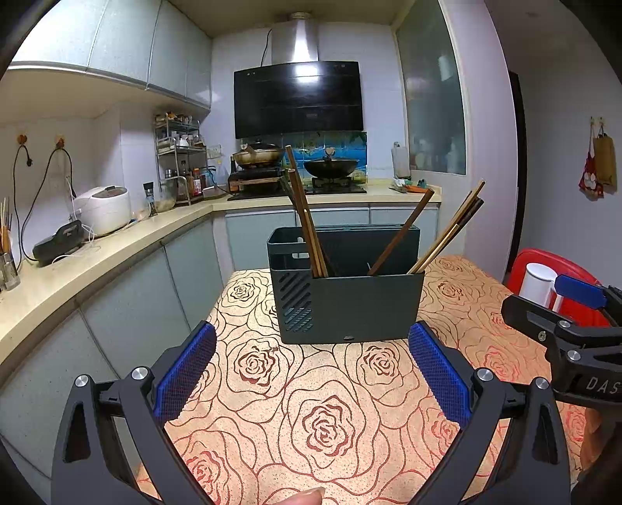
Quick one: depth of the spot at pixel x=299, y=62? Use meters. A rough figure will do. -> 1.19 m.
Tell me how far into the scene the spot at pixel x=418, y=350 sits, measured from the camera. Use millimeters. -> 92 mm.
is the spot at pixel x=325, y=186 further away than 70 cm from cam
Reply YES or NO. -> YES.
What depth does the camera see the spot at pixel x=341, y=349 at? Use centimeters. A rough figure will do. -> 33 cm.
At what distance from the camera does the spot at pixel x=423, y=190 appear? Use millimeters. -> 1143 mm.
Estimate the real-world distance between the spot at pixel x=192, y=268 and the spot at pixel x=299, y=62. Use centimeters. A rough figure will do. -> 142 cm.
